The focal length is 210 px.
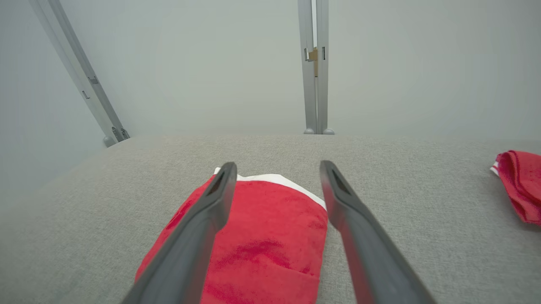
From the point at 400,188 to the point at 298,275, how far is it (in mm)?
187

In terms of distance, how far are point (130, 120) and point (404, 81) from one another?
119.2 cm

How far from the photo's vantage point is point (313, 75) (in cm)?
65.5

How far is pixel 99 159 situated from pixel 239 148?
364 mm

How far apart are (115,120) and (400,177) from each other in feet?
4.110

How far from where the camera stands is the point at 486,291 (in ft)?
0.517

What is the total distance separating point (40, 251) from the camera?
0.268 m

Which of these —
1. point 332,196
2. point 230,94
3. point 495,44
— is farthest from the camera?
point 230,94

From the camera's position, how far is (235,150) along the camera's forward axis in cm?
41.3

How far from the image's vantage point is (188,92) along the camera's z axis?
0.844 metres

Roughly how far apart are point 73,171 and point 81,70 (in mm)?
686

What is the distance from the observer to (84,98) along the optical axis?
35.62 inches

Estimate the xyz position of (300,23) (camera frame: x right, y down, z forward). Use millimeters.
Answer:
(89, -366, 591)

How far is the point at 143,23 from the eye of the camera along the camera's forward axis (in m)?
0.745

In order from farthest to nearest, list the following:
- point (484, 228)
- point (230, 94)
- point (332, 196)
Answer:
point (230, 94), point (484, 228), point (332, 196)

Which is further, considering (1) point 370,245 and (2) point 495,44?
(2) point 495,44

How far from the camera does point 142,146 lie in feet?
1.683

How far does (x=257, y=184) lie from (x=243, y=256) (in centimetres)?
7.4

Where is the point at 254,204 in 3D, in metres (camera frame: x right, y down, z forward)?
(-0.015, 0.054, 0.210)

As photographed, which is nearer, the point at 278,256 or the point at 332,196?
the point at 332,196

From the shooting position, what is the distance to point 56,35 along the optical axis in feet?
2.600

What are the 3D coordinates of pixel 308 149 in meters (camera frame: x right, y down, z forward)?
(0.071, -0.002, 0.380)

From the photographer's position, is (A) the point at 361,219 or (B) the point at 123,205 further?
(B) the point at 123,205
